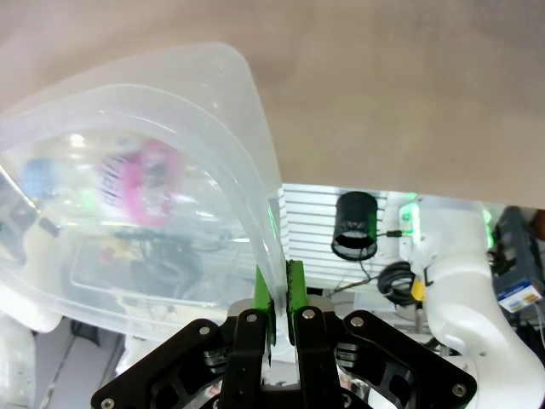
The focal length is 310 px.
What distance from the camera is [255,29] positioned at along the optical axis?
0.247 meters

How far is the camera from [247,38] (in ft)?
0.837

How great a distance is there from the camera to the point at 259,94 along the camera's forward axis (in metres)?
0.296

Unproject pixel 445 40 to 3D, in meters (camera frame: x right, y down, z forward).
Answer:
(0.150, -0.148, 0.210)

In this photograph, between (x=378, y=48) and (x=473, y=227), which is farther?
(x=473, y=227)

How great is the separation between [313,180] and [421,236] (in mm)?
228

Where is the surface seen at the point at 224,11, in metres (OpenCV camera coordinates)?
(-0.044, -0.181, 0.238)

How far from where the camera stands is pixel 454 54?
0.217 m

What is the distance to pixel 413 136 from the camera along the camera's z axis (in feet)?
0.950

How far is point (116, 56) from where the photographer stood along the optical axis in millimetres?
287

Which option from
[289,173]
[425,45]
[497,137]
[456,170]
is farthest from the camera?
[289,173]

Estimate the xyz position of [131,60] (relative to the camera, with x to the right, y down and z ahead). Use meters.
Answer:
(-0.155, -0.166, 0.287)

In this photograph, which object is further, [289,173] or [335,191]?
[335,191]

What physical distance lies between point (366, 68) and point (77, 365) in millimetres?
3639

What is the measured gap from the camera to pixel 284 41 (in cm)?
25.0

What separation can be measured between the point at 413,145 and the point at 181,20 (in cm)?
26.5

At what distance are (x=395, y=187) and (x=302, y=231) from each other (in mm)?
341

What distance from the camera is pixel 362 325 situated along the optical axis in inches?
4.03

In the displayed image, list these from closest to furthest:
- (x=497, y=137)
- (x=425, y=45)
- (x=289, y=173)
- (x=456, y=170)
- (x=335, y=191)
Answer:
(x=425, y=45) < (x=497, y=137) < (x=456, y=170) < (x=289, y=173) < (x=335, y=191)

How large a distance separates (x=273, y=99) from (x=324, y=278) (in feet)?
1.880

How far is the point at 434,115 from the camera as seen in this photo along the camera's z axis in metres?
0.265

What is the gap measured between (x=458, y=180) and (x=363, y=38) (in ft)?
0.634
